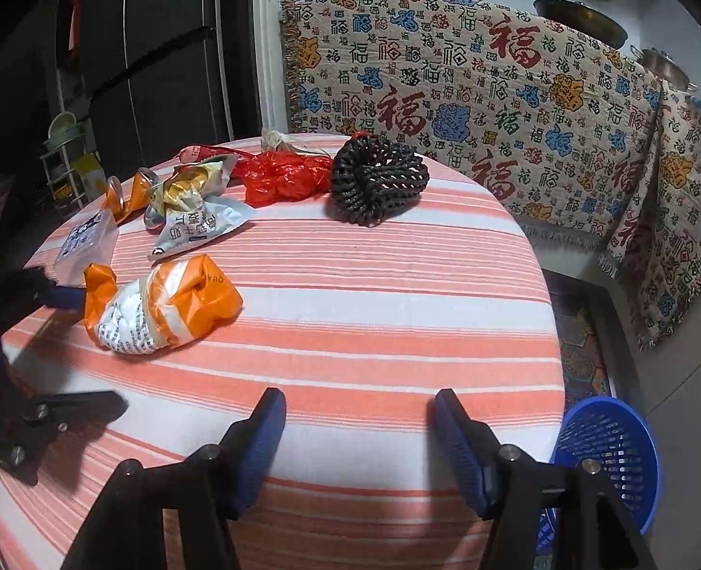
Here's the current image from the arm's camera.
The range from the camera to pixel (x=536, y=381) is 4.8 inches.
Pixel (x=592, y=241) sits 25.8 inches from the camera.
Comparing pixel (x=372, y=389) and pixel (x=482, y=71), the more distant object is pixel (x=482, y=71).
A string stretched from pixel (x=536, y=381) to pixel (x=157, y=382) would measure 7.6 inches.
